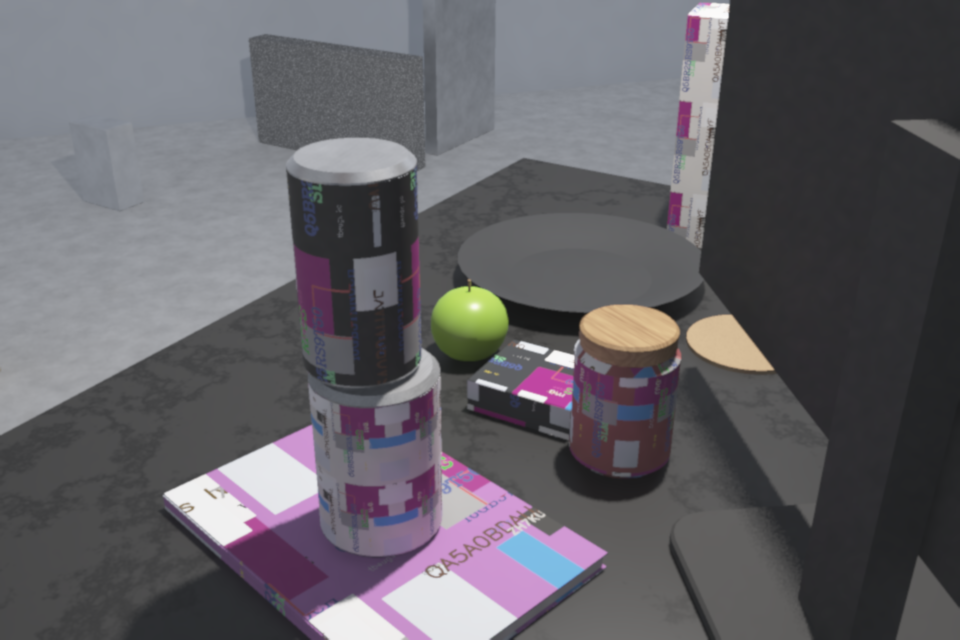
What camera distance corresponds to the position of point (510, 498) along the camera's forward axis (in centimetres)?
62.8

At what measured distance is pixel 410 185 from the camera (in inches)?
19.57

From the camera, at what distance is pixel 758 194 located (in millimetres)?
643

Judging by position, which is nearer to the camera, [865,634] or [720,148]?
[865,634]

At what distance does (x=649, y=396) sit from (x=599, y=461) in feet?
0.196

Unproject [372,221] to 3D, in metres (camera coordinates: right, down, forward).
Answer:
(-0.053, -0.048, 0.487)

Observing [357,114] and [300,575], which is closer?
[300,575]

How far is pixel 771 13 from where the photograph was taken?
609 mm

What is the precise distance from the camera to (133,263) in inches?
106.25

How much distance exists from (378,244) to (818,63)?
0.874 ft

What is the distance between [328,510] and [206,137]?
3.411 metres

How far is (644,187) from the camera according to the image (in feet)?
3.899

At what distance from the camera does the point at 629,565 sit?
0.590 meters

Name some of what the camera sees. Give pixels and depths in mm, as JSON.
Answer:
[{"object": "plate", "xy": [581, 261], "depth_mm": 981}, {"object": "book", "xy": [398, 597], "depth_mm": 548}]

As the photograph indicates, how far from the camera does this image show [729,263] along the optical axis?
0.701 meters

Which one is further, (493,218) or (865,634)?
(493,218)

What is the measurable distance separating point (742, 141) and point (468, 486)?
11.54 inches

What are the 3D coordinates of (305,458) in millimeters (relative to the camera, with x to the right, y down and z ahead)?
(-117, 93, 666)
